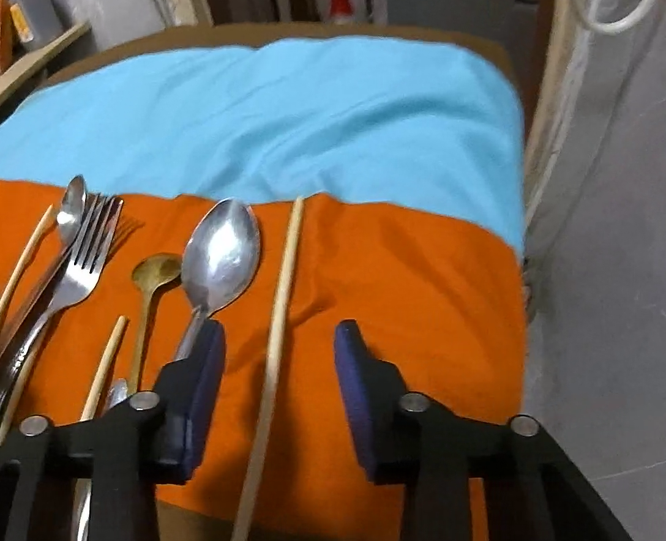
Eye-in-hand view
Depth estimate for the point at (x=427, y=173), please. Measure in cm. Looks like 19.6 centimeters.
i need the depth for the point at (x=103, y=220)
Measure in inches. It's about 7.2 inches away.
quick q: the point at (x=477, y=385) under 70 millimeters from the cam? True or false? False.
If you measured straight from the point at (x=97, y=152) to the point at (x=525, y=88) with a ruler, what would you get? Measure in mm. About 844 millimeters apart.
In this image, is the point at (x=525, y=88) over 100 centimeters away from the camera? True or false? False.
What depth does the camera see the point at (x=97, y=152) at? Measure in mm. Somewhere near 224 millimeters.
